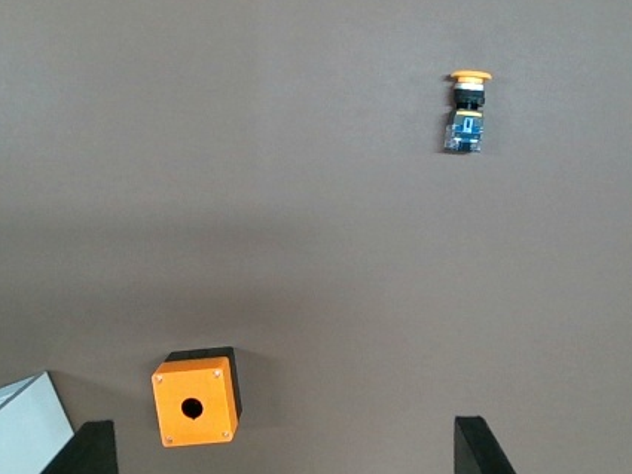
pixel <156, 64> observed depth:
22.9 inches
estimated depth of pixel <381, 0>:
22.1 inches
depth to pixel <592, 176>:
23.0 inches
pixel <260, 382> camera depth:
25.0 inches
